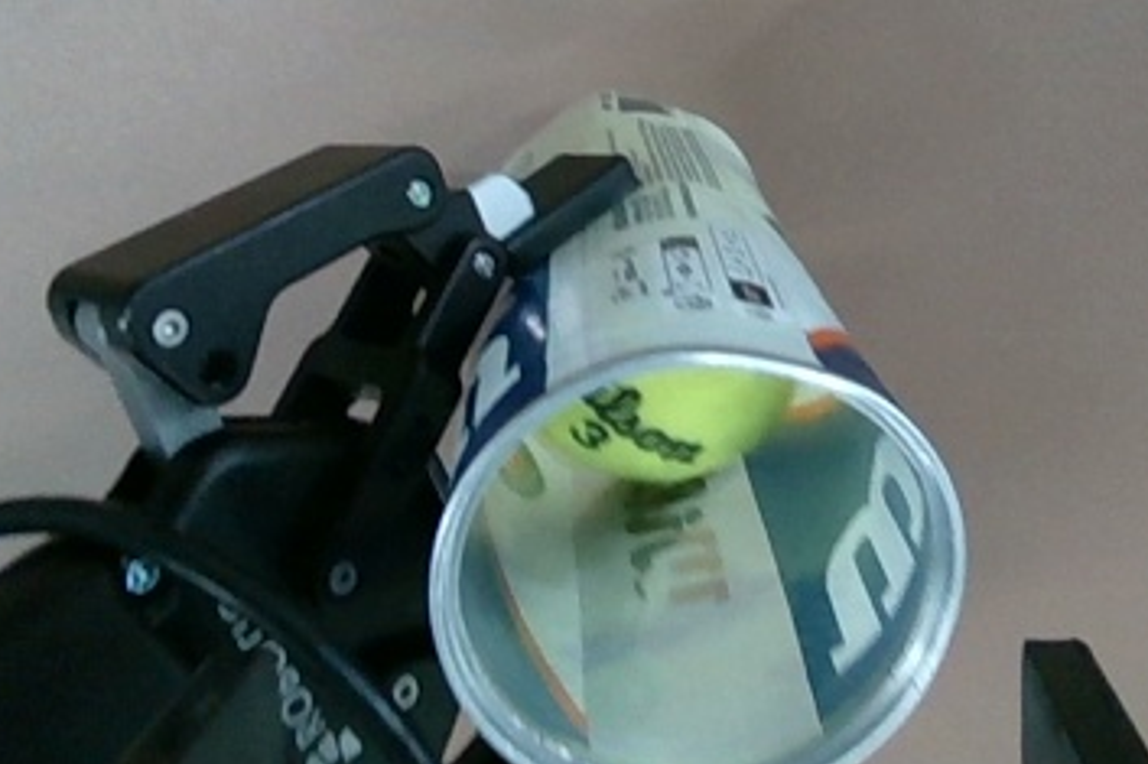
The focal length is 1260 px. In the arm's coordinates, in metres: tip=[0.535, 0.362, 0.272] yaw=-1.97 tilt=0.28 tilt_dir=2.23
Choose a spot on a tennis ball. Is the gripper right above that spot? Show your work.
Tennis ball: at (674, 424)
Going straight down, the gripper lands at: (721, 421)
Offset right in the picture ≈ -0.008 m
Offset up in the picture ≈ -0.001 m
Picture right, in the arm's axes = (cos(yaw), sin(yaw)) = (cos(-1.97), sin(-1.97)) = (-0.389, -0.921)
Picture up, in the arm's axes = (-sin(yaw), cos(yaw)) = (0.921, -0.389)
Move = offset right · picture right + offset up · picture up = -0.008 · (-0.389, -0.921) + (-0.001) · (0.921, -0.389) = (0.002, 0.008) m
Target = tip + move = (0.535, 0.362) + (0.002, 0.008) = (0.537, 0.370) m
Length of the move = √(0.002² + 0.008²) = 0.008 m
Lined up (within 0.02 m)? 0.008 < 0.02, so yes
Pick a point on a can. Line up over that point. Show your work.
Can: at (681, 651)
Going straight down, the gripper lands at: (721, 421)
Offset right in the picture ≈ -0.001 m
Offset up in the picture ≈ -0.020 m
Picture right, in the arm's axes = (cos(yaw), sin(yaw)) = (cos(-1.97), sin(-1.97)) = (-0.389, -0.921)
Picture up, in the arm's axes = (-sin(yaw), cos(yaw)) = (0.921, -0.389)
Move = offset right · picture right + offset up · picture up = -0.001 · (-0.389, -0.921) + (-0.020) · (0.921, -0.389) = (-0.018, 0.009) m
Target = tip + move = (0.535, 0.362) + (-0.018, 0.009) = (0.517, 0.371) m
Length of the move = √((-0.018)² + 0.009²) = 0.02012 m
Lined up to begin with (within 0.02 m)? 0.02012 ≥ 0.02, so no
